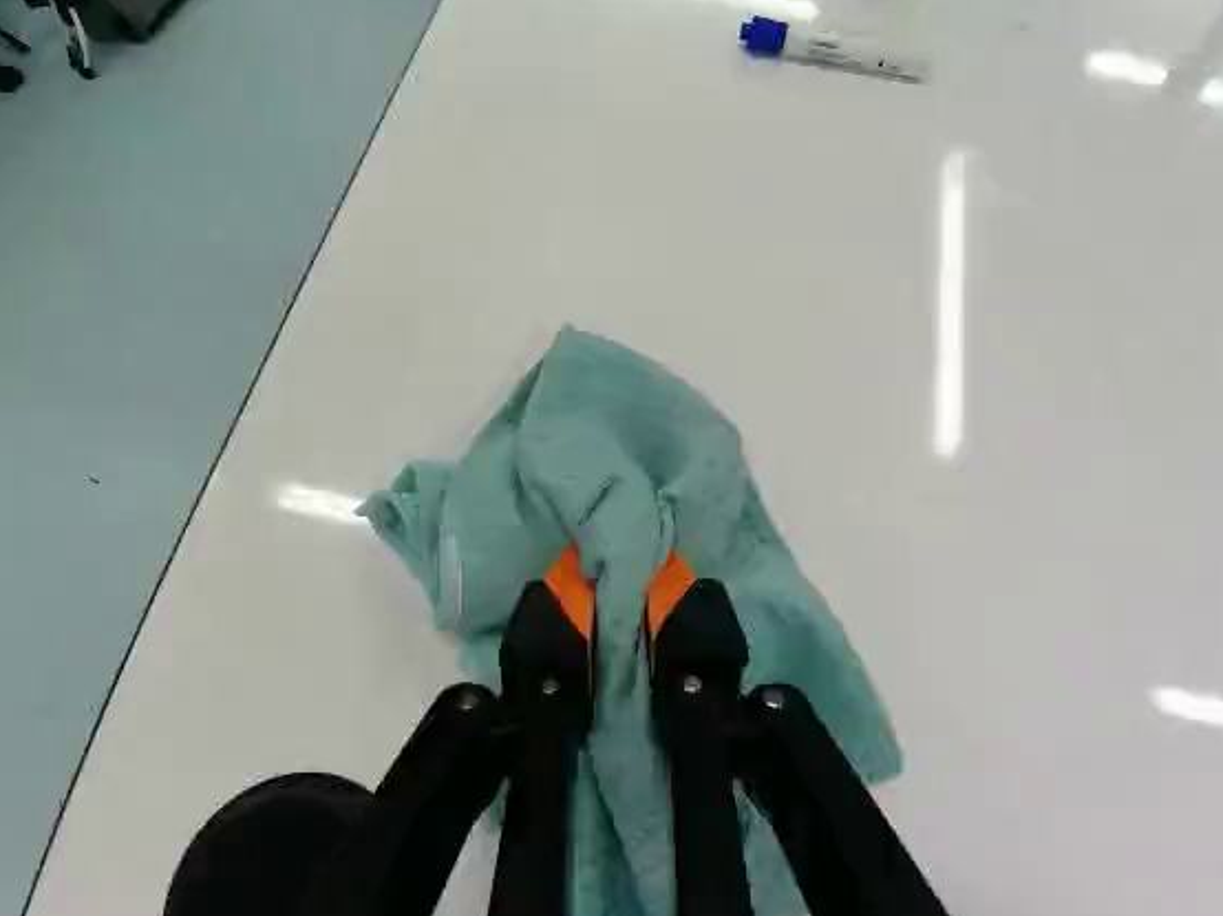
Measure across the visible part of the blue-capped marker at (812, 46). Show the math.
Real span ~ 12.5 cm
Opposite edges: (739, 32), (925, 69)
Span in pixels = sqrt((925 - 739)**2 + (69 - 32)**2) = 190 px
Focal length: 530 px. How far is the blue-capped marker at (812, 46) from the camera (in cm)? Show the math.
Depth = focal length * real span / span in pixels = 530 * 12.5 / 190 = 34.9 cm
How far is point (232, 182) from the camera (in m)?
1.29
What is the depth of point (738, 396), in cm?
25.5
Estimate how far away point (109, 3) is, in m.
1.37
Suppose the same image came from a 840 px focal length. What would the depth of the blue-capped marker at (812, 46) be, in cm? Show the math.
Depth = focal length * real span / span in pixels = 840 * 12.5 / 190 = 55.3 cm
